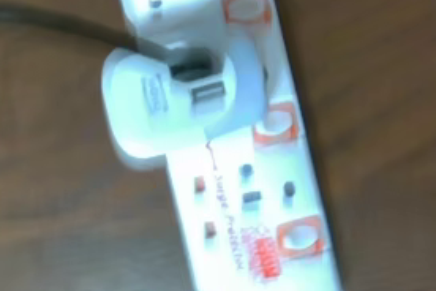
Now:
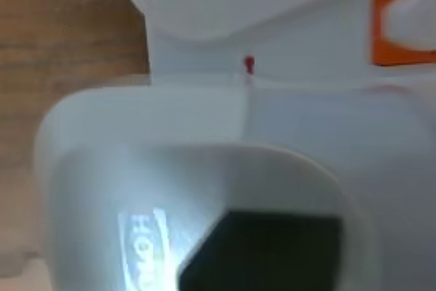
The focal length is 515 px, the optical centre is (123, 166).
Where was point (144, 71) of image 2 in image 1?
hidden
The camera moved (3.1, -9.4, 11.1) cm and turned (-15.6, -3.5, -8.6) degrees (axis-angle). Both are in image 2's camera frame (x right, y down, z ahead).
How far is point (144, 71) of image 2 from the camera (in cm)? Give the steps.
Match in image 1: hidden, so can't triangulate
Depth ≈ 13.5 cm
